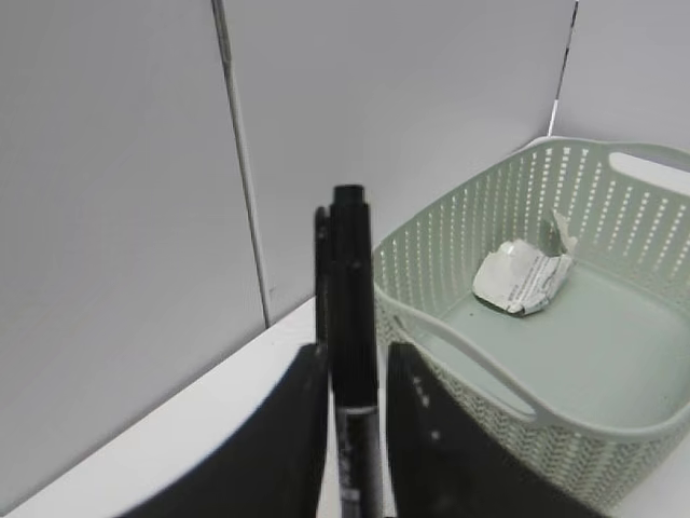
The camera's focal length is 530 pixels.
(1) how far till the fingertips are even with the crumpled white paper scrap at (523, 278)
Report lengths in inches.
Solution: Approximately 8.6 in.
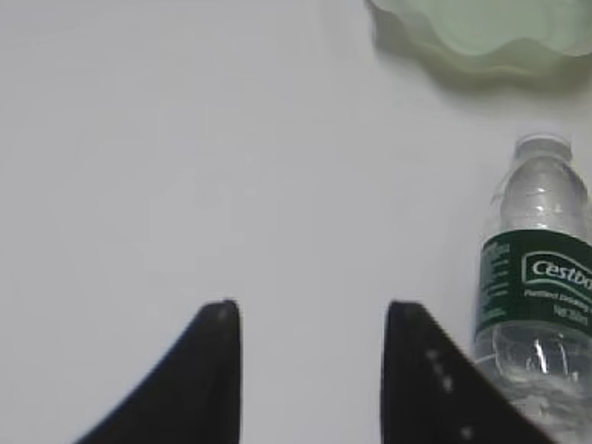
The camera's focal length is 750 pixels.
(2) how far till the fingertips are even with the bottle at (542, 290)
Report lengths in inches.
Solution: Approximately 7.9 in.
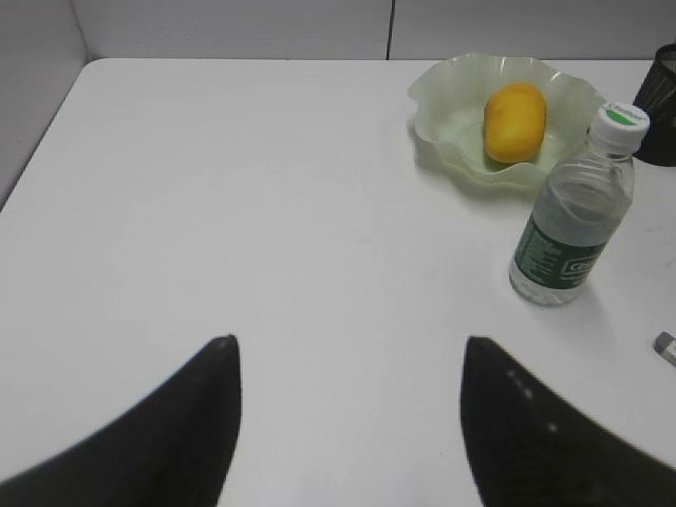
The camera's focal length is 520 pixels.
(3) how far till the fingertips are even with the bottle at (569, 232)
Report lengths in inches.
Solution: Approximately 9.6 in.
